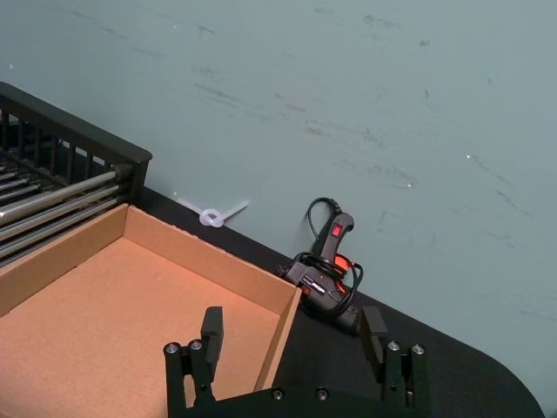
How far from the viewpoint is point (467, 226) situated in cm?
35.7

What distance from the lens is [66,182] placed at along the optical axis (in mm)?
379

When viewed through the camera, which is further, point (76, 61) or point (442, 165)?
point (76, 61)

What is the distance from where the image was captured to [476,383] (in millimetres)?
358

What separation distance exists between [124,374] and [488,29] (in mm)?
403

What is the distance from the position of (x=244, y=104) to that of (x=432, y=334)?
0.346 meters

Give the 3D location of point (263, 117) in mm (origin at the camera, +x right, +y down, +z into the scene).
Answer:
(-20, -109, 384)

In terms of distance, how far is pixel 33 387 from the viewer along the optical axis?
0.698ft

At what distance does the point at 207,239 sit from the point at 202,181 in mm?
77

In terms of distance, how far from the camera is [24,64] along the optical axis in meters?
0.465

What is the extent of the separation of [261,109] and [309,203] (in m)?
0.120

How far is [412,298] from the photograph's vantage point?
0.406 meters

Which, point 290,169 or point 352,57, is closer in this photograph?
point 352,57

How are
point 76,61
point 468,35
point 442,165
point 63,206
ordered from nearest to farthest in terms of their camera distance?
point 63,206 → point 468,35 → point 442,165 → point 76,61

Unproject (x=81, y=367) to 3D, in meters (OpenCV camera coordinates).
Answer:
(-0.136, 0.105, 0.232)

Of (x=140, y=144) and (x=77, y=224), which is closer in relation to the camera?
(x=77, y=224)

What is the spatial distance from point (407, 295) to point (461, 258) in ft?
0.250

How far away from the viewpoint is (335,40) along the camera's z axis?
33.5 centimetres

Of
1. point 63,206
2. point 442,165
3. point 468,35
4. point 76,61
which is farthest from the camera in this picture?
point 76,61

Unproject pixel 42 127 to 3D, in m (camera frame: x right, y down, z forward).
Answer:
(-0.249, -0.091, 0.355)

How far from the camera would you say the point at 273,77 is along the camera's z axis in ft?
1.198

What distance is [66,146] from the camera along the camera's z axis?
40.8 cm

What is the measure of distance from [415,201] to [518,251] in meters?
0.115
